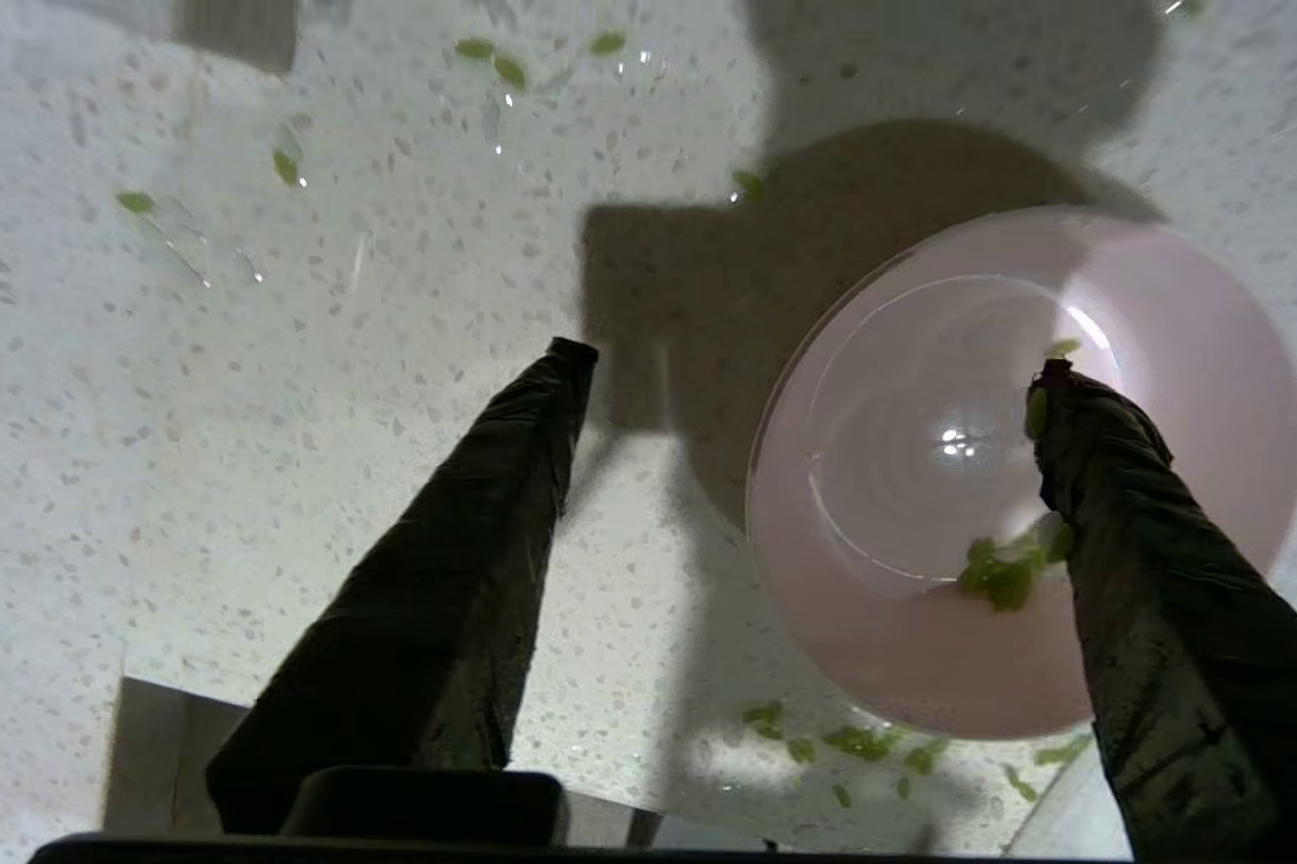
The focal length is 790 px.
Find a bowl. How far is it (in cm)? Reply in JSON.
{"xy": [893, 465], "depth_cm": 21.7}
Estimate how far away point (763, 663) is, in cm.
23.5
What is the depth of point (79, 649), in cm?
22.5
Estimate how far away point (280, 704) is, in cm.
6.8
